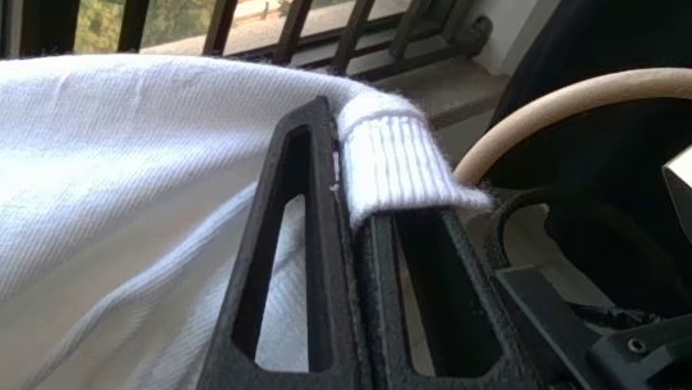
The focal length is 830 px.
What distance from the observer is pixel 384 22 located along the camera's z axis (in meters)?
1.31

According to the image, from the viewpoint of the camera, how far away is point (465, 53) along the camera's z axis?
4.759 ft

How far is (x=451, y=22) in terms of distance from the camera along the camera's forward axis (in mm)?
1411

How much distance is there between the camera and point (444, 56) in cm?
143.2

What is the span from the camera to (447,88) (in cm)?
140.5

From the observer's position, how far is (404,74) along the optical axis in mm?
1365

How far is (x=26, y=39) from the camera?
0.87 metres

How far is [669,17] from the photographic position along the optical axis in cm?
67.8
